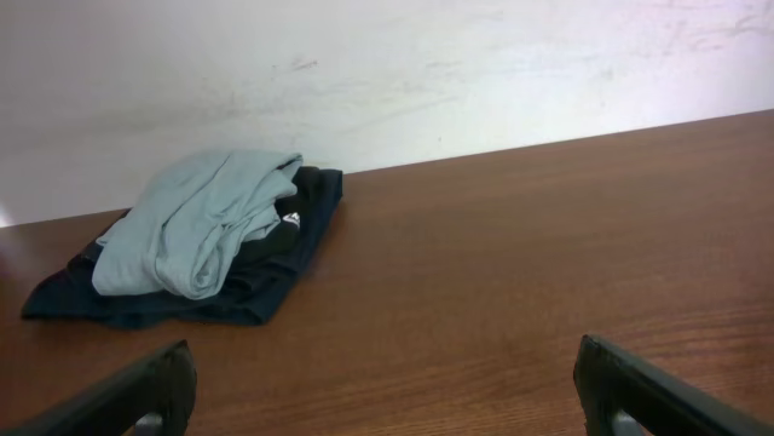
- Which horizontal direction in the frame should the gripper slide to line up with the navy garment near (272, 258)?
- left
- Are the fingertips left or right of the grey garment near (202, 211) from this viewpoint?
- right
